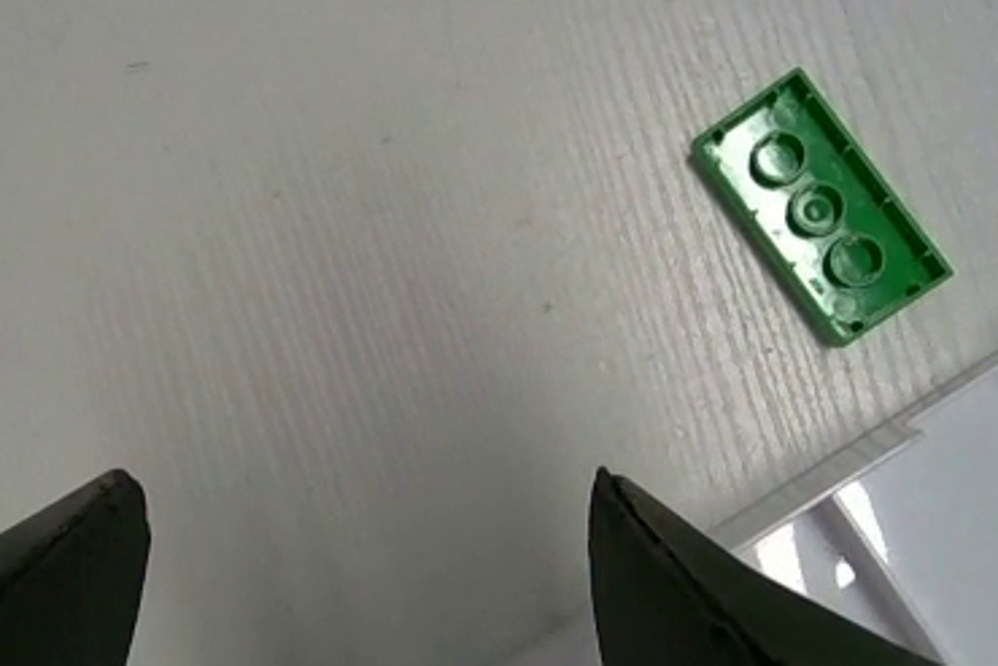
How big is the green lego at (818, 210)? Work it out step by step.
True size ≈ 6.4 cm
Opposite edges: (742, 108), (895, 314)
Size in pixels = sqrt((895 - 742)^2 + (314 - 108)^2) = 257 px
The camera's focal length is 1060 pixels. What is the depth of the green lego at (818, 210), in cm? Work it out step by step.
Distance = focal length * true size / size in pixels = 1060 * 6.4 / 257 = 26.4 cm
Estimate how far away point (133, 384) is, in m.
0.31
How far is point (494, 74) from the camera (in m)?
0.29
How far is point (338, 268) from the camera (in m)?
0.30
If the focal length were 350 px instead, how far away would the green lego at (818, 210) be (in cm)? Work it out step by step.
Distance = focal length * true size / size in pixels = 350 * 6.4 / 257 = 8.7 cm
